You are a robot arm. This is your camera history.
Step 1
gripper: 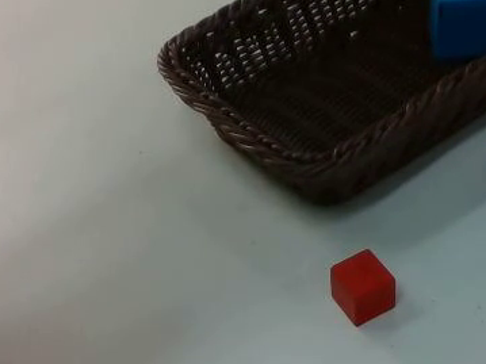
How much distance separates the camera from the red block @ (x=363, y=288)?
Approximately 48.3 centimeters.
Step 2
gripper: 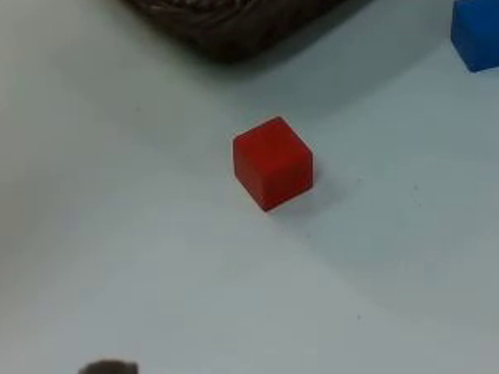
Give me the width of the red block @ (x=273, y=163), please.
Approximately 3.9 centimeters.
